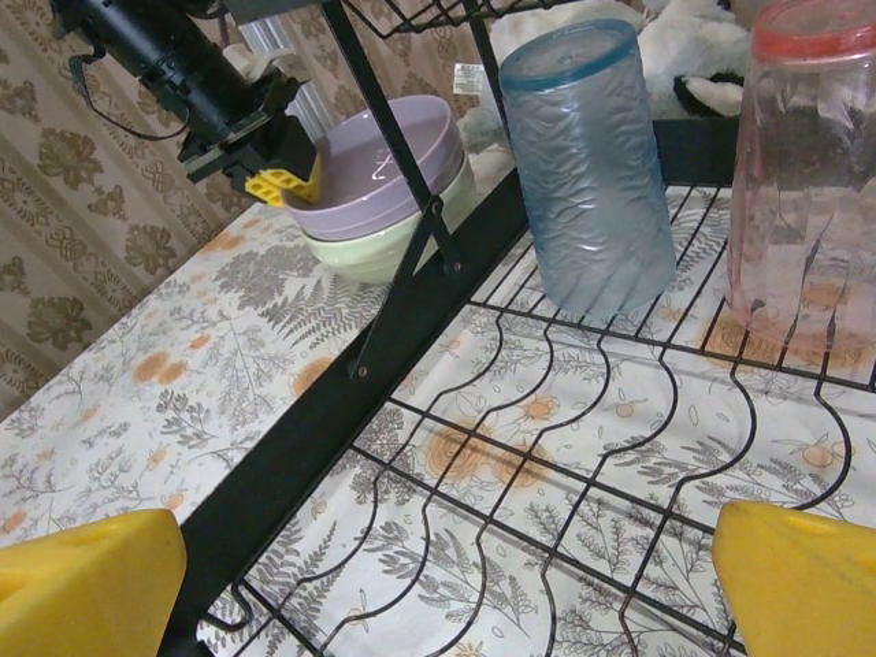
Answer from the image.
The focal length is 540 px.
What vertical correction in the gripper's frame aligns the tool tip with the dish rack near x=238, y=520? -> down 132 millimetres
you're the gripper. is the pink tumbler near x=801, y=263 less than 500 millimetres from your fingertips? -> yes
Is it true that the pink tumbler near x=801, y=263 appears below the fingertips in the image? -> no
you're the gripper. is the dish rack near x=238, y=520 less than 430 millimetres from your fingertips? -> yes
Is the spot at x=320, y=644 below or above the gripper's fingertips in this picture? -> below
